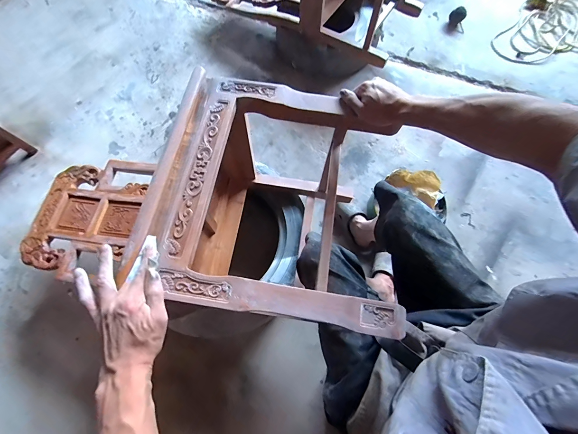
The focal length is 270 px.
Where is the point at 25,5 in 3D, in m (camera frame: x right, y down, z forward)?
(-1.406, -1.125, 1.448)

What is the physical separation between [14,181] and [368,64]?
154.9cm

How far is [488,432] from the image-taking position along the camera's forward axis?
17.8 cm

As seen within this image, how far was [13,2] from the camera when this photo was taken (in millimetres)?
1447

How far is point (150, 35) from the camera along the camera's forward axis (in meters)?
1.41

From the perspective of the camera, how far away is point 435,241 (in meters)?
0.55

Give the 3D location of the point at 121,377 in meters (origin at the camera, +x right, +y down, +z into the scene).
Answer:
(-0.194, 0.187, 0.316)

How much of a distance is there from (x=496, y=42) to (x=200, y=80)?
61.87 inches

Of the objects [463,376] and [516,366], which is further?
[463,376]

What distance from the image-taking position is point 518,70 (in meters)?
1.29

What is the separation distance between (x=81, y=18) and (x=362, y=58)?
60.07 inches

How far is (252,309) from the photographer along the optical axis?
395 mm

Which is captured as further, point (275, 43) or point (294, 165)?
point (275, 43)

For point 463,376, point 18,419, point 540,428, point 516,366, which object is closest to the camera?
point 540,428

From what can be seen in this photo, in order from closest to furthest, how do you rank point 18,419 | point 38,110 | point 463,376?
point 463,376 → point 18,419 → point 38,110

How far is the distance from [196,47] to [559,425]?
167.5cm

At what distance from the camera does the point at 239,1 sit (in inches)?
50.56

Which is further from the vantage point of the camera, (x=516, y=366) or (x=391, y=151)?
(x=391, y=151)

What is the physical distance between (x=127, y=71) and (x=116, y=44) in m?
0.23

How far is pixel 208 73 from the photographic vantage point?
132.7cm

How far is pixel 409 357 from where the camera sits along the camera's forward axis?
0.45 meters

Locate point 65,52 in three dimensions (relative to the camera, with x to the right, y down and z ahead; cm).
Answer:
(-113.2, -83.2, 137.3)

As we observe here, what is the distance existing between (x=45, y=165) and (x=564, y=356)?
5.243 feet
